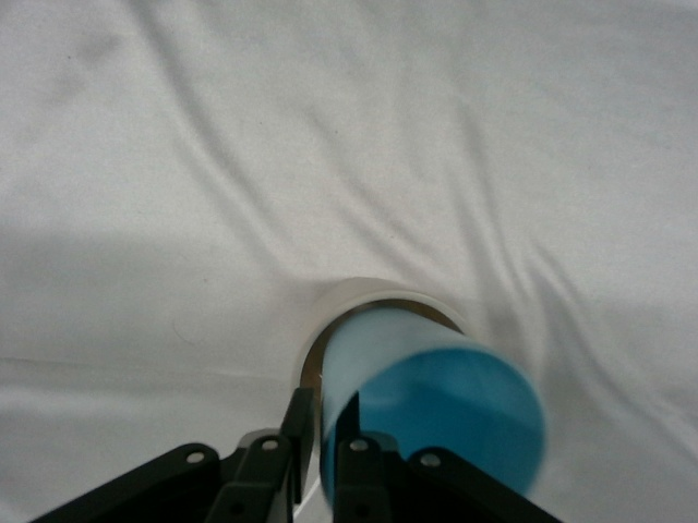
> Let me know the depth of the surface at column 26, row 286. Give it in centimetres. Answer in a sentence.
The camera depth at the surface at column 26, row 286 is 25.5cm.
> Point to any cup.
column 435, row 402
